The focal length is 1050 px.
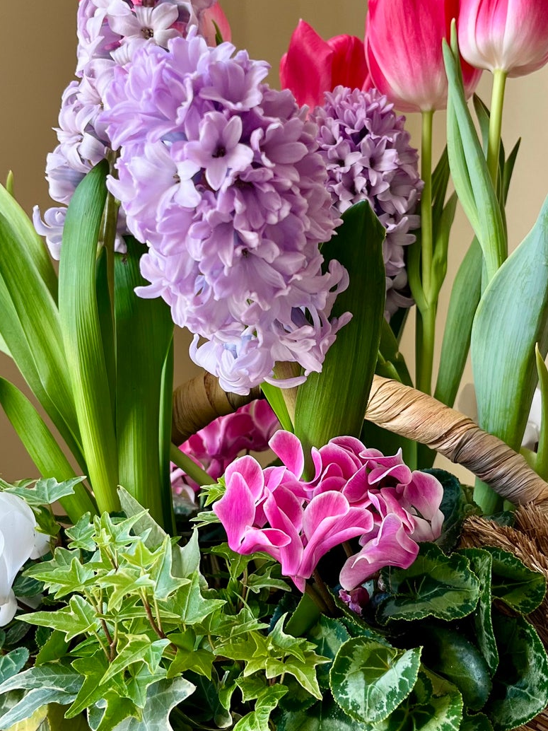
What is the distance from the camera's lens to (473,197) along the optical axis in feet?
1.78

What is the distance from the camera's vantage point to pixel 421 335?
2.06 feet

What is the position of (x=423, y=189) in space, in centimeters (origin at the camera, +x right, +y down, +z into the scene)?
(9, -10, 61)

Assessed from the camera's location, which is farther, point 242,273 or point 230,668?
point 230,668

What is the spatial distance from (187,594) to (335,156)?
0.26m

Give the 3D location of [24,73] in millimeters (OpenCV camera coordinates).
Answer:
(-311, -364, 1360)

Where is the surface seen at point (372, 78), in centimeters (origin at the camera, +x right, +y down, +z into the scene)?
(6, -17, 62)

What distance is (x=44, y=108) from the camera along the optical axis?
140 centimetres

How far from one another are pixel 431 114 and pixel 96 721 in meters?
0.37

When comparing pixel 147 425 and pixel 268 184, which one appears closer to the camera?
pixel 268 184

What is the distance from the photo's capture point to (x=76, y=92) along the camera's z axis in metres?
0.46

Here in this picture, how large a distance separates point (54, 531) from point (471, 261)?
0.93ft

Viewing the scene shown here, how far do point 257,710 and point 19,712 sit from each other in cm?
10

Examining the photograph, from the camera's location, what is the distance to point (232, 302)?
1.21 ft

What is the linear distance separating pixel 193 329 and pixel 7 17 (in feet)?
3.52

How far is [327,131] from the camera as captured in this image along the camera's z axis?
0.58 m

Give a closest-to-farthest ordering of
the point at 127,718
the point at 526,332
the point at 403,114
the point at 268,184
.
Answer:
the point at 268,184
the point at 127,718
the point at 526,332
the point at 403,114

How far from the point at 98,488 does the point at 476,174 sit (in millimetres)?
247

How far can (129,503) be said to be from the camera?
479 mm

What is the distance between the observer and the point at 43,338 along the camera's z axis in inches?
21.4

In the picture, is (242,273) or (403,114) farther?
(403,114)

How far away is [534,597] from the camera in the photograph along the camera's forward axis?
1.40 ft

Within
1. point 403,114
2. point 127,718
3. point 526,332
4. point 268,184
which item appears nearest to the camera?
point 268,184
